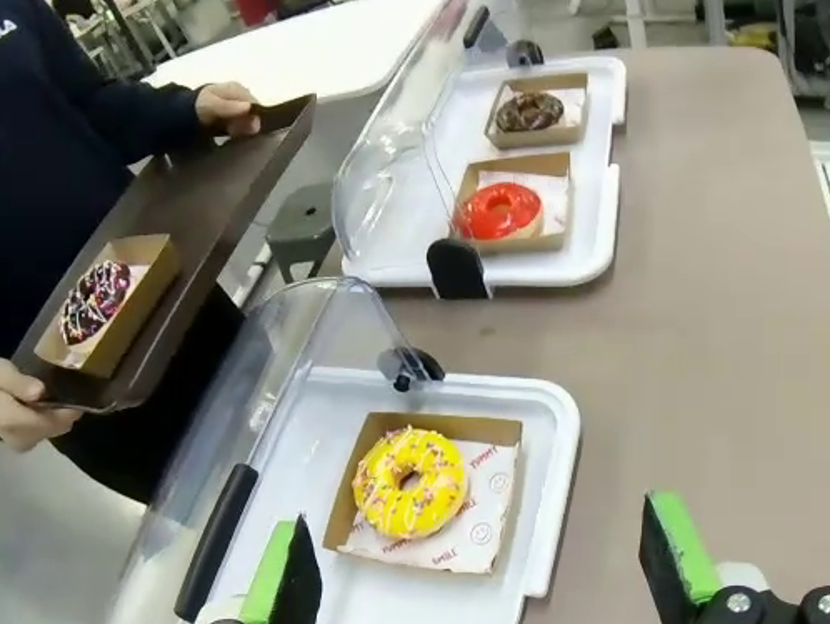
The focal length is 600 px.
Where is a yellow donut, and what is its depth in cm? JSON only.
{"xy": [417, 509], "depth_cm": 44.8}
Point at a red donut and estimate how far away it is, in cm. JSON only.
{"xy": [502, 209], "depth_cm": 65.3}
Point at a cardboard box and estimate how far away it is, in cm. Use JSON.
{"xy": [94, 356], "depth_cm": 42.9}
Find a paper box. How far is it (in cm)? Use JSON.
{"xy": [465, 544], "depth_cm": 45.2}
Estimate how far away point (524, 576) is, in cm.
41.1
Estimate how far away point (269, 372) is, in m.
0.568
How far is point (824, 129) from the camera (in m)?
2.033
